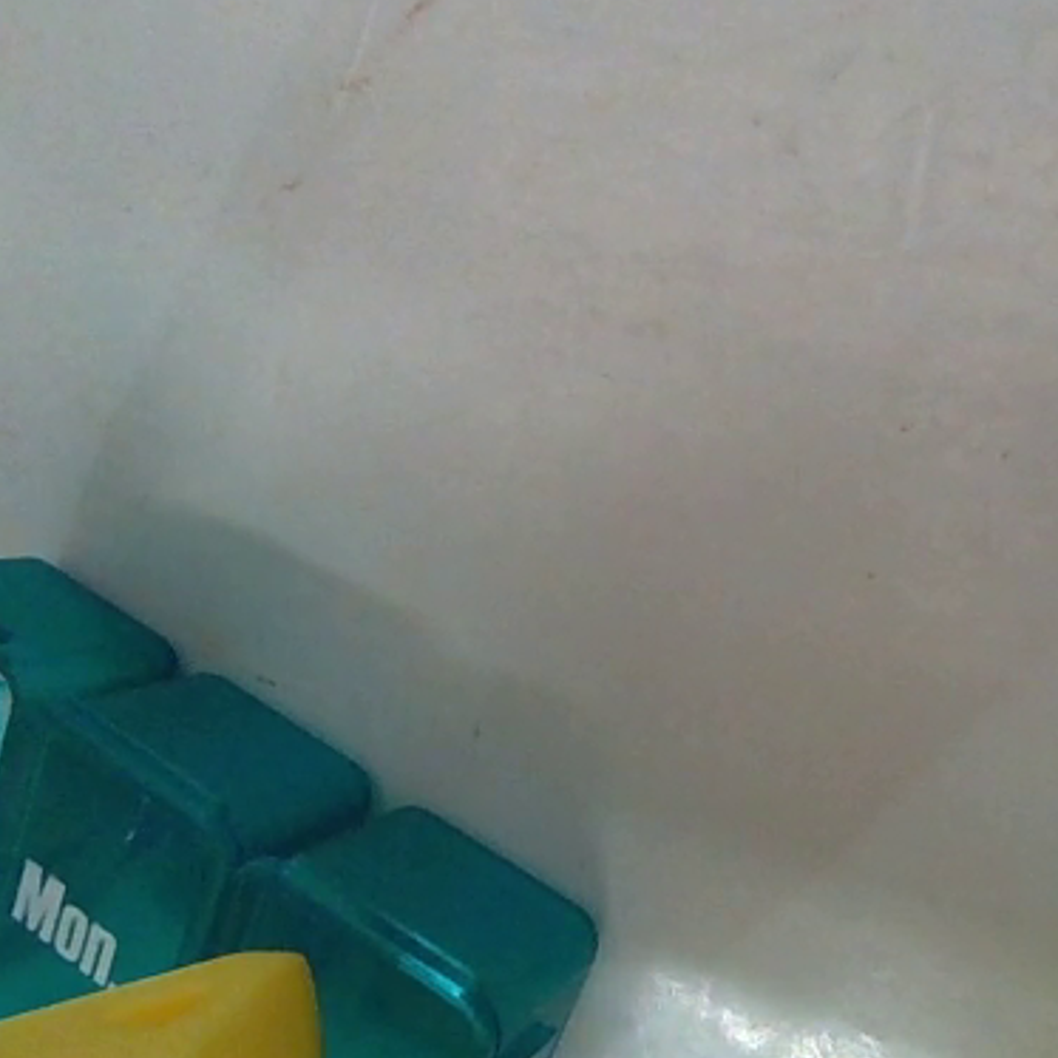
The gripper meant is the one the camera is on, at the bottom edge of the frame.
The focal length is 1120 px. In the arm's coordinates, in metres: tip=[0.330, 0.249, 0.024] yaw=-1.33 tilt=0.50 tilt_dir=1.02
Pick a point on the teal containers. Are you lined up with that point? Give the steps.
Teal containers: at (191, 784)
Where the gripper would land: (747, 965)
Gap right in the picture ≈ -0.046 m
Gap up in the picture ≈ 0.018 m
Picture right, in the arm's axes = (cos(yaw), sin(yaw)) = (cos(-1.33), sin(-1.33)) = (0.238, -0.971)
Picture up, in the arm's axes = (-sin(yaw), cos(yaw)) = (0.971, 0.238)
Move = gap right * picture right + gap up * picture up = -0.046 * (0.238, -0.971) + 0.018 * (0.971, 0.238) = (0.007, 0.049) m
Goal = tip + move = (0.330, 0.249) + (0.007, 0.049) = (0.337, 0.298) m
Distance to move = sqrt(0.007^2 + 0.049^2) = 0.049 m
Lined up (within 0.02 m)? 0.049 >= 0.02, so no
